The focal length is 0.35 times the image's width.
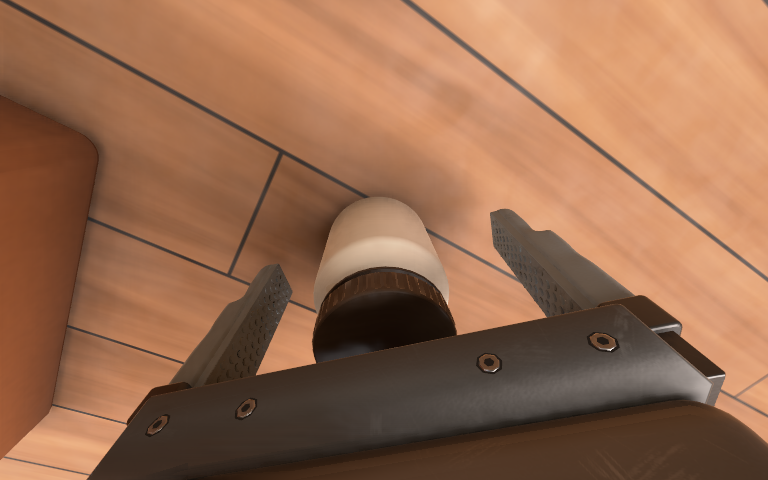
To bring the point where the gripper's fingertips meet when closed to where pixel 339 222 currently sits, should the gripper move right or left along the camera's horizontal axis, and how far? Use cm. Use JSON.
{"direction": "left", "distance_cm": 2.4}

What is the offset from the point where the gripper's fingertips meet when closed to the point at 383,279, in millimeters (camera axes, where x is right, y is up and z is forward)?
(-1, -5, -58)

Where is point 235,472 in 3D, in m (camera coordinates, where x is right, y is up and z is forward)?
(-0.026, -0.041, 0.051)

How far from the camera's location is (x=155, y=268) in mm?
183

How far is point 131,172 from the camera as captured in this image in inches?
6.21

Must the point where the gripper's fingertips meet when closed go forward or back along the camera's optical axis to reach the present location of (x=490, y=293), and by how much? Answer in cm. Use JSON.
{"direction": "forward", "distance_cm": 5.2}

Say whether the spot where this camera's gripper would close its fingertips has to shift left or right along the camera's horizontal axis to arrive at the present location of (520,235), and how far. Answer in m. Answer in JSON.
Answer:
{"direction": "right", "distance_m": 0.054}

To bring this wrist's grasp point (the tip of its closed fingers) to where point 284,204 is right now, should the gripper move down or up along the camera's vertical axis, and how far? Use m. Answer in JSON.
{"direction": "up", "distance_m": 0.028}

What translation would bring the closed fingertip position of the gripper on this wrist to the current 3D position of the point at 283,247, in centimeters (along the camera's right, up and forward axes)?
(-6.3, 0.3, 2.9)

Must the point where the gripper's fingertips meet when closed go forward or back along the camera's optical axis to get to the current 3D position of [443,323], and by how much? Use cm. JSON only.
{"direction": "back", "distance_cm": 5.5}

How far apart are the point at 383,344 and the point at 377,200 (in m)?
0.083

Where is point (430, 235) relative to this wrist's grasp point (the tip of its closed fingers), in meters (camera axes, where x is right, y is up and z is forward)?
(0.029, 0.010, 0.030)

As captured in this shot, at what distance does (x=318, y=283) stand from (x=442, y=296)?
1.97 inches

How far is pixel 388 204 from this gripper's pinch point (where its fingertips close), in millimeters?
27

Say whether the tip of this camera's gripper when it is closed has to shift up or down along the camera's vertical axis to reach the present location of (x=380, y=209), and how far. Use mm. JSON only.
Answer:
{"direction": "up", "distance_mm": 23}

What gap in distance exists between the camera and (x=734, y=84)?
15.4cm

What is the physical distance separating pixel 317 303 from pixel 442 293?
5.2 cm

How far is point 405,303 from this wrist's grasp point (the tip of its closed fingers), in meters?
0.061

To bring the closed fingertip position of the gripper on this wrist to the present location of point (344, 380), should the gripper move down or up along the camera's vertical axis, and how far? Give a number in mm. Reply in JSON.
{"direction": "down", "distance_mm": 22}

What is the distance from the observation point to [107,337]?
8.02 inches
